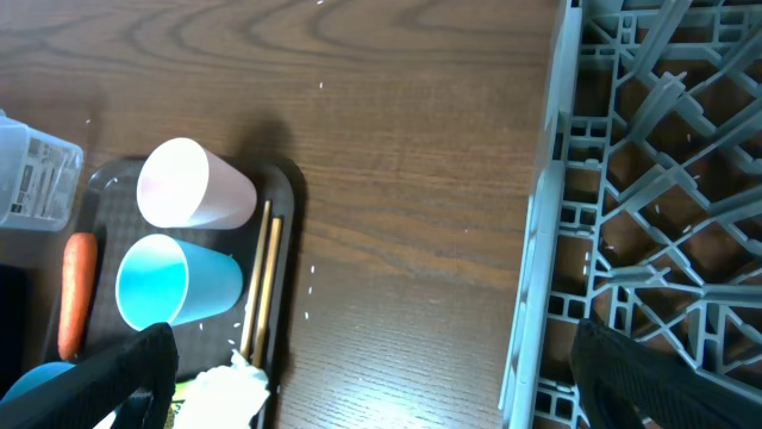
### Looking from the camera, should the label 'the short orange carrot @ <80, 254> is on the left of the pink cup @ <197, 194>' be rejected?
No.

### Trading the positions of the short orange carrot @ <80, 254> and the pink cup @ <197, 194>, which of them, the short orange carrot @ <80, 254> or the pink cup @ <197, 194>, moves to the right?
The short orange carrot.

